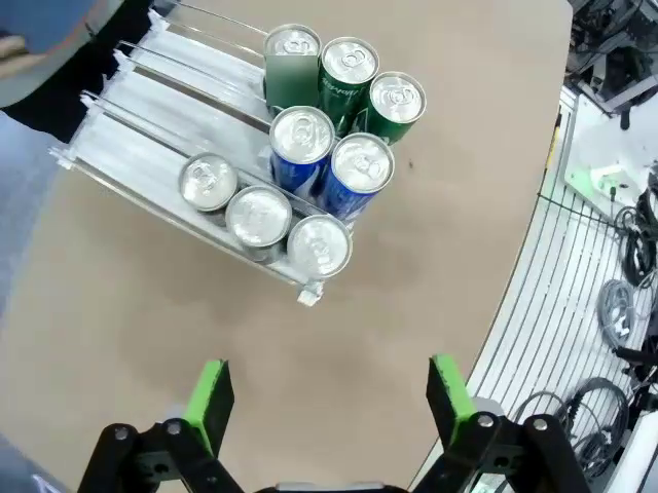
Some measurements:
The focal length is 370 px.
Input: What's the z-distance of the can tops at pixel x=320, y=244 from the camera in inches? A rough figure will do. Use a full sentence.
Output: The distance between the camera and the can tops at pixel x=320, y=244 comes out to 12 inches.
Input: What is the depth value of the dispenser at pixel x=155, y=114 in inches? A rough figure will do. Use a full sentence.
Output: The depth of the dispenser at pixel x=155, y=114 is 16 inches.
Input: Which of the surface at x=449, y=33 or the surface at x=240, y=373 is the shorter distance from the camera? Use a full sentence.
Output: In the depth comparison of the surface at x=449, y=33 and the surface at x=240, y=373, the closer one is the surface at x=240, y=373.
Input: what depth is the surface at x=393, y=32 at
[inches] A rough figure will do. Use a full sentence.
Output: The distance between the lens and the surface at x=393, y=32 is 18 inches.
Input: What's the front-to-back distance from the surface at x=38, y=222 to the surface at x=41, y=143, relative to the camera in inches? A rough figure will do. Use a full sentence.
Output: The distance from the camera to the surface at x=41, y=143 minus the distance to the surface at x=38, y=222 comes out to 32 inches.
Input: Depth order question: does the surface at x=68, y=399 come after the surface at x=621, y=220 going away from the camera?
Output: no
Input: distance the dispenser at pixel x=155, y=114 and the can tops at pixel x=320, y=244
[inches] A rough figure will do. Use a full sentence.
Output: The dispenser at pixel x=155, y=114 and the can tops at pixel x=320, y=244 sit about 11 inches from each other.
